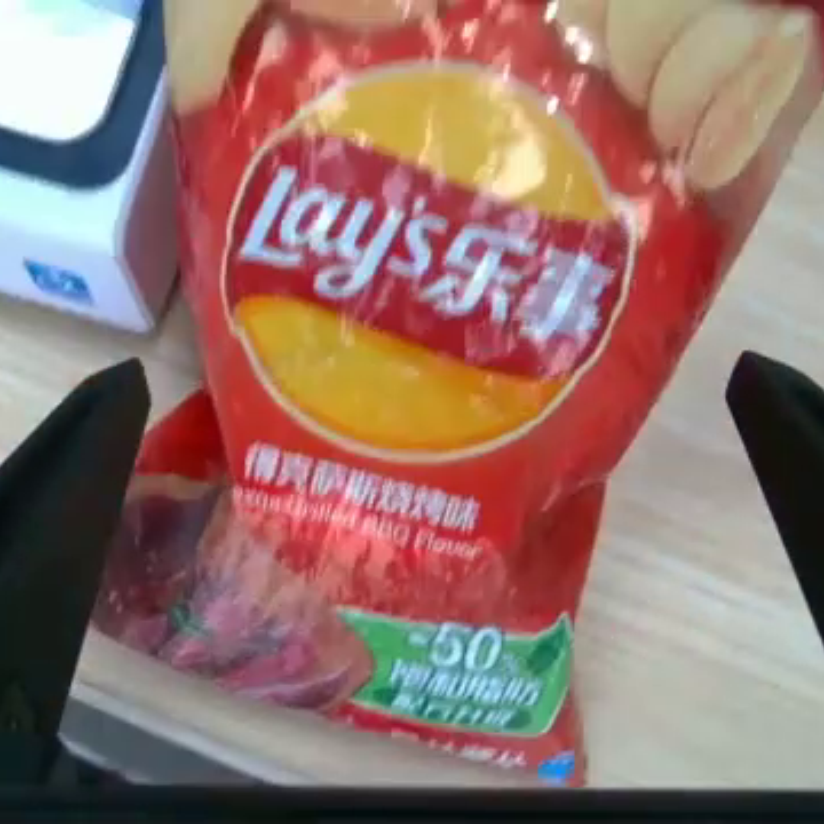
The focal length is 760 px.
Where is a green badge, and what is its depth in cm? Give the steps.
Location: (474, 678)
Edge pixels: (374, 671), (569, 677)
Apparent size = √((569 − 374)² + (677 − 671)²) = 195 px
True size ≈ 4.5 cm
Distance = focal length × true size ÷ apparent size = 760 × 4.5 ÷ 195 = 17.5 cm
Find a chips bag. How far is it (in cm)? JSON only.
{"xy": [479, 168], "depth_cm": 14.6}
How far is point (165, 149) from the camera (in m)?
0.198
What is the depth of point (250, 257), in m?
0.149
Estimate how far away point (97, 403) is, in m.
0.103
